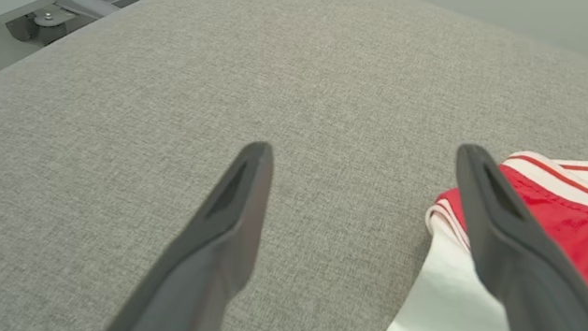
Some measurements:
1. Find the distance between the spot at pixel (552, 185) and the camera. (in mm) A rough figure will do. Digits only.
242
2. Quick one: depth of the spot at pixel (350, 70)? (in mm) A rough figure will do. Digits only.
321
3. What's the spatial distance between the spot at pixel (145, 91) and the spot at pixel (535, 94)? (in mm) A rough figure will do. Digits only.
278
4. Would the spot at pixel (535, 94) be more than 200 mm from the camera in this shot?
yes
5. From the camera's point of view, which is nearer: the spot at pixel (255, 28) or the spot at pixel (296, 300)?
spot at pixel (296, 300)
